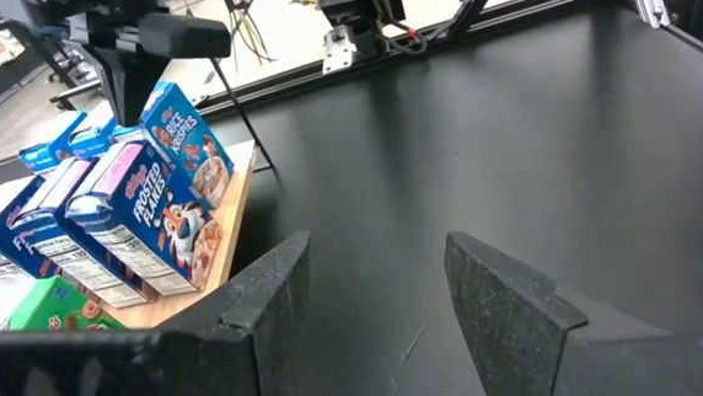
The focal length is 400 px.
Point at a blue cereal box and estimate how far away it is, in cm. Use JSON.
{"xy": [134, 205], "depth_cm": 28.8}
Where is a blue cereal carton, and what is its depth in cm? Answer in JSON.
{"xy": [177, 132], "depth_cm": 39.2}
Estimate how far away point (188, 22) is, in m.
0.274
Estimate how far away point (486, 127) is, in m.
0.458
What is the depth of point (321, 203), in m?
0.452
